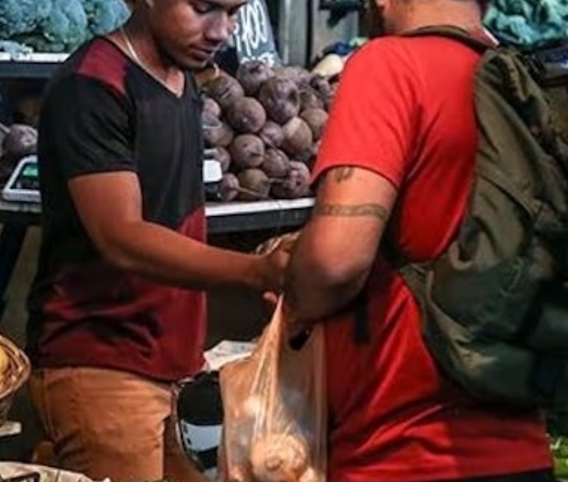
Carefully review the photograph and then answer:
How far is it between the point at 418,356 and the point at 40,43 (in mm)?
2858

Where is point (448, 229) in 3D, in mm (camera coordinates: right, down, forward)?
(262, -18, 2899)

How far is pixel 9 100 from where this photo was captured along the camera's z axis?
5.81 meters

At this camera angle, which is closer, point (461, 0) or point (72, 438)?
point (461, 0)

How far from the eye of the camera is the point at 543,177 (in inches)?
112

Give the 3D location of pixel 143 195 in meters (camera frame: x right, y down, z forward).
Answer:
(-0.30, -0.10, 3.95)

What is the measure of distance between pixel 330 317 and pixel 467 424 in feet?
0.92

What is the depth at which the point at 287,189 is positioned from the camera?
17.5ft

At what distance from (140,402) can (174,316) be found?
0.20 metres

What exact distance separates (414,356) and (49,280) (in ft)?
4.24

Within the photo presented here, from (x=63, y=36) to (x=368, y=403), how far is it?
112 inches

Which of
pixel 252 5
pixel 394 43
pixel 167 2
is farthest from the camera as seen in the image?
pixel 252 5

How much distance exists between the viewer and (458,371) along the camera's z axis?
9.23ft

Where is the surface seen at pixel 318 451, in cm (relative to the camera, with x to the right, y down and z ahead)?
(6, 35, 299)

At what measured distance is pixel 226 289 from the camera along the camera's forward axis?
3568mm

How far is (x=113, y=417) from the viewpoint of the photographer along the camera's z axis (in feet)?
13.0

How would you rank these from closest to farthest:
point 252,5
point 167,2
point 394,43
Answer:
1. point 394,43
2. point 167,2
3. point 252,5

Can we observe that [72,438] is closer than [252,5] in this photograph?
Yes

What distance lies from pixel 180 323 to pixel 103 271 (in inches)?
9.1

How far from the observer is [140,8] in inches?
156

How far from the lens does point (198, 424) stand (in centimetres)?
421

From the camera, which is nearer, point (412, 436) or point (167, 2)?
point (412, 436)

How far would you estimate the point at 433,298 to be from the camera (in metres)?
2.84
